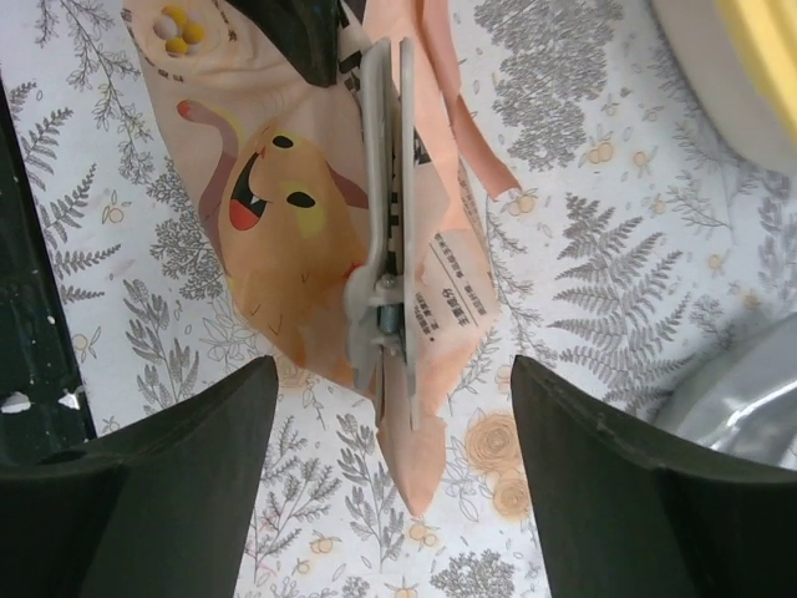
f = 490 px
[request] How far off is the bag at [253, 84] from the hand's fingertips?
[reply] 4.2 inches, roughly.
